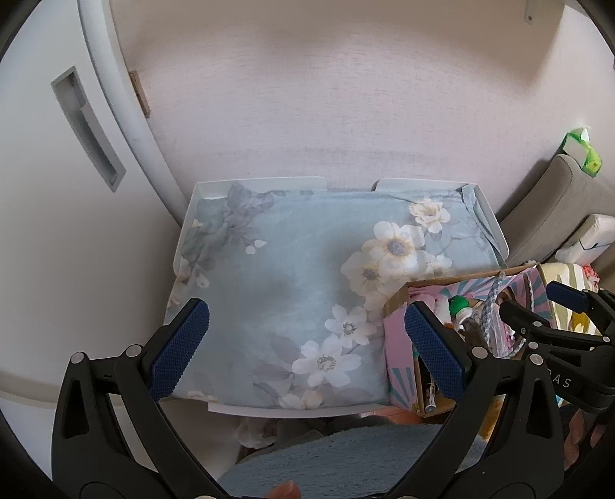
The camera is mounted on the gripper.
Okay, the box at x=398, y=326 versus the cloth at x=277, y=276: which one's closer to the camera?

box

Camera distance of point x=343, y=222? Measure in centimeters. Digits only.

44.9

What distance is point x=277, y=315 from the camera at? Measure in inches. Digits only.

14.1

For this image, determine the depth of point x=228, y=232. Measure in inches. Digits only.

17.1

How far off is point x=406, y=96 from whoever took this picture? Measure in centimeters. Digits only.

29.9

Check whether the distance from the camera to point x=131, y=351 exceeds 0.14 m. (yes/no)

No

